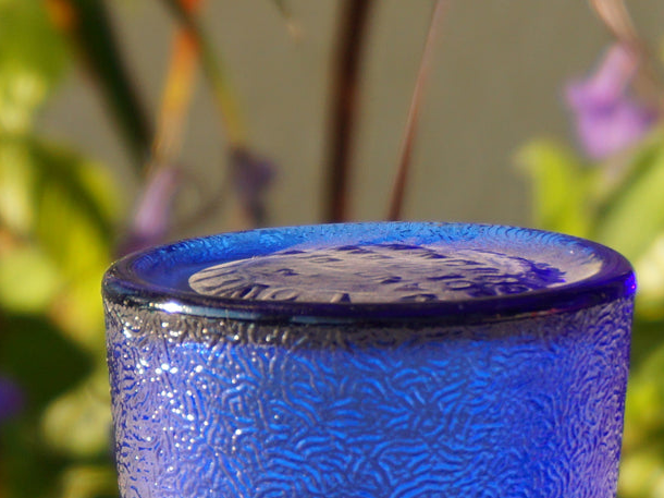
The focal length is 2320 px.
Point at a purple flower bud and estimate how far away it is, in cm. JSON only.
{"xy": [610, 105], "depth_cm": 49.3}
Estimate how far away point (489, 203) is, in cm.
61.6
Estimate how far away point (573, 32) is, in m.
0.600
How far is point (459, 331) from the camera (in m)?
0.247
